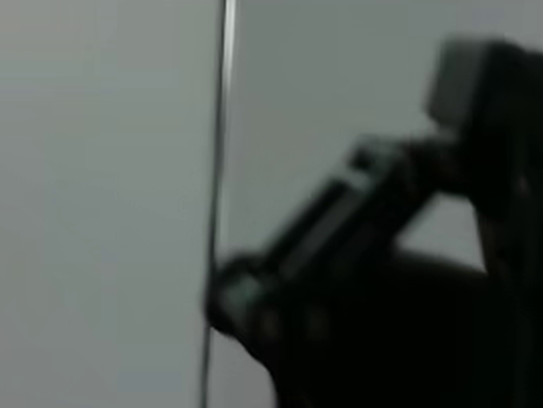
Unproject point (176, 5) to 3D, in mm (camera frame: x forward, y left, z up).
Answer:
(776, 60, 126)

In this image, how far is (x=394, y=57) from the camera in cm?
77.2

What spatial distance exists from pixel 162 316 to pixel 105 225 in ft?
0.215

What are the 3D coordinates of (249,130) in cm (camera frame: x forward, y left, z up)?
(74.6, 1.4, 4.5)

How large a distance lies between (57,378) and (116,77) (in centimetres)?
19.3

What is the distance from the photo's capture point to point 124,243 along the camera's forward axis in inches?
28.07

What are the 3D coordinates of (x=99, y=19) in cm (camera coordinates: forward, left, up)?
(77.0, 10.8, 11.6)

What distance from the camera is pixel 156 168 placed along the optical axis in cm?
73.3

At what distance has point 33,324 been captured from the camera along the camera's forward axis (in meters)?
0.690

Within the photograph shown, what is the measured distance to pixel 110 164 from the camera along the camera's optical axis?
0.731 metres

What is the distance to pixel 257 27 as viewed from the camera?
773mm

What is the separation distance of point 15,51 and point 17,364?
20.0 cm

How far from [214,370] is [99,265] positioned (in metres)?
0.091

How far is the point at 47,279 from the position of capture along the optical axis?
27.61 inches

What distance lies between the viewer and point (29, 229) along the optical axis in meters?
0.713

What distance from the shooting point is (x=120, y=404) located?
0.674 meters
